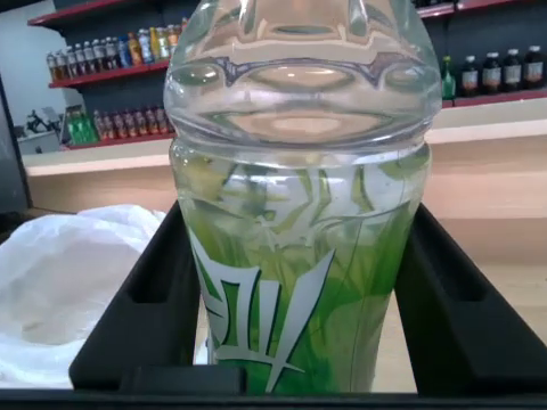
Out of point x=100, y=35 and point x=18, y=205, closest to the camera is point x=18, y=205.
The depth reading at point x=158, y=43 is 7 feet.
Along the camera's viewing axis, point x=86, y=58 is 7 feet out.
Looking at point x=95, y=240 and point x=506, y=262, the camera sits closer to point x=506, y=262.
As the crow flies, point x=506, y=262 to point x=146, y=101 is 8 feet.
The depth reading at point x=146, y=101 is 8 feet.
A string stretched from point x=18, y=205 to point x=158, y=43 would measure 5 feet.
